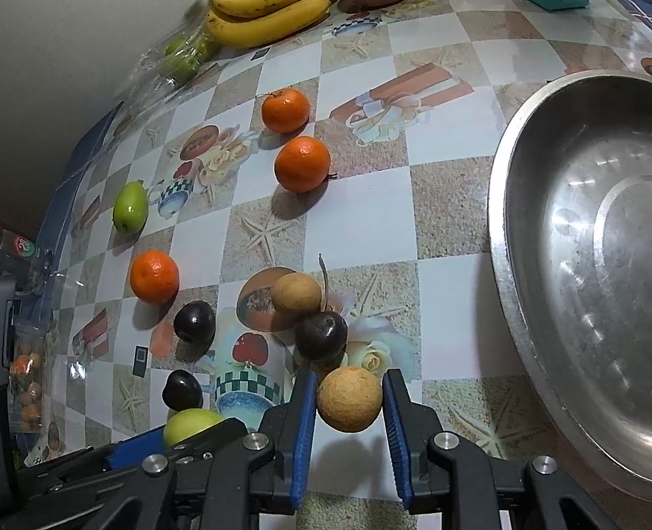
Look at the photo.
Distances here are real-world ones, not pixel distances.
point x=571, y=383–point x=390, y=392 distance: 3.3 inches.
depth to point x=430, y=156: 7.3 inches.
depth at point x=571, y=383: 4.2 inches.
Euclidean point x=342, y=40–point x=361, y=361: 11.3 inches.
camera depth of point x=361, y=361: 6.3 inches.
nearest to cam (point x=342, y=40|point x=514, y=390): Point x=514, y=390.
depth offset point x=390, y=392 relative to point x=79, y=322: -8.1 inches.
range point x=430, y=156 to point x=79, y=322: 15.6 inches.
